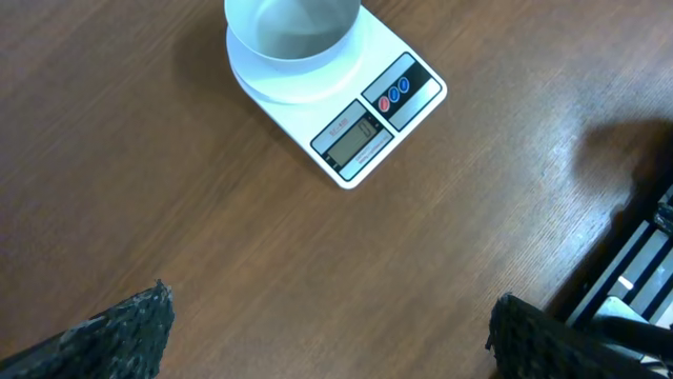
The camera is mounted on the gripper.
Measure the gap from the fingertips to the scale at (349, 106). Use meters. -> Approximately 0.276 m
